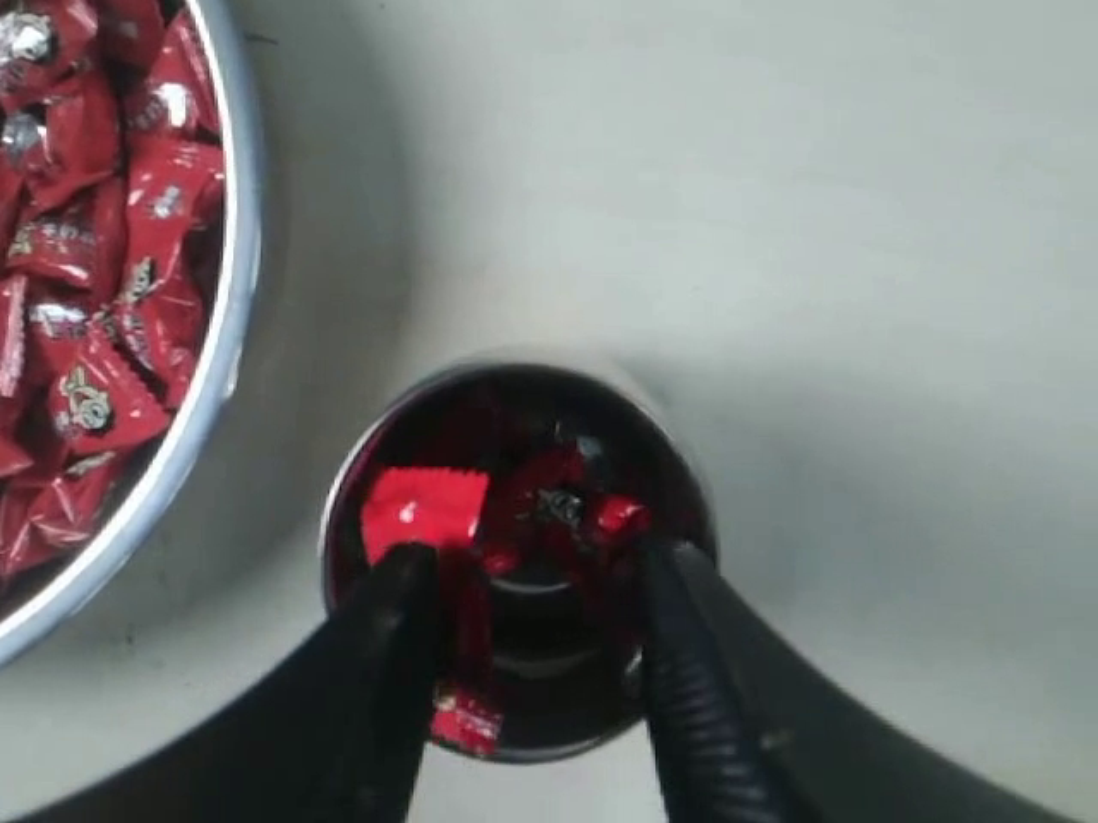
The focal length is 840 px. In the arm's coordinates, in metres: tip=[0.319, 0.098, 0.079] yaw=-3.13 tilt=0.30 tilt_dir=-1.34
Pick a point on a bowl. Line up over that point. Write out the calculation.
Bowl: at (52, 595)
Spot straight below the gripper: (562, 476)
Error right in the image ≈ -0.106 m
Error up in the image ≈ -0.021 m
Image right, in the arm's axes = (cos(yaw), sin(yaw)) = (cos(-3.13), sin(-3.13)) = (-1.000, -0.012)
Image up, in the arm's axes = (-sin(yaw), cos(yaw)) = (0.012, -1.000)
Move = error right × image right + error up × image up = -0.106 × (-1.000, -0.012) + (-0.021) × (0.012, -1.000) = (0.106, 0.022) m
Goal = tip + move = (0.319, 0.098) + (0.106, 0.022) = (0.425, 0.120) m
Length of the move = √(0.106² + 0.022²) = 0.108 m
Lined up before moving (within 0.02 m)? 0.108 ≥ 0.02, so no
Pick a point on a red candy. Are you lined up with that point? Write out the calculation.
Red candy: at (105, 410)
Spot straight below the gripper: (562, 476)
Error right in the image ≈ -0.105 m
Error up in the image ≈ 0.016 m
Image right, in the arm's axes = (cos(yaw), sin(yaw)) = (cos(-3.13), sin(-3.13)) = (-1.000, -0.012)
Image up, in the arm's axes = (-sin(yaw), cos(yaw)) = (0.012, -1.000)
Move = error right × image right + error up × image up = -0.105 × (-1.000, -0.012) + 0.016 × (0.012, -1.000) = (0.105, -0.015) m
Goal = tip + move = (0.319, 0.098) + (0.105, -0.015) = (0.424, 0.083) m
Length of the move = √(0.105² + (-0.015)²) = 0.106 m
Lined up (within 0.02 m)? 0.106 ≥ 0.02, so no
